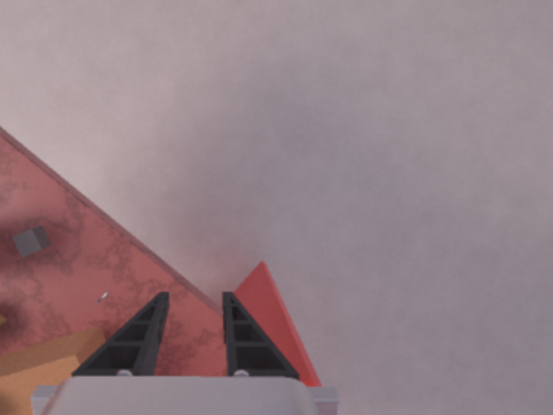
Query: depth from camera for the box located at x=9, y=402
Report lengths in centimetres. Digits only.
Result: 36
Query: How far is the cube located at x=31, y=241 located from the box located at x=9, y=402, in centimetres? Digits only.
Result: 18
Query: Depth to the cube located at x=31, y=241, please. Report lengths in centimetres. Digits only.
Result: 40
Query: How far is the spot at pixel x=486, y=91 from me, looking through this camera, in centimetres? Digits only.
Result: 121
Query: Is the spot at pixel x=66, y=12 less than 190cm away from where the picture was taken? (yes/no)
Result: Yes.
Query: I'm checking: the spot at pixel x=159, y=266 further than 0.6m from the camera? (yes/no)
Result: No.
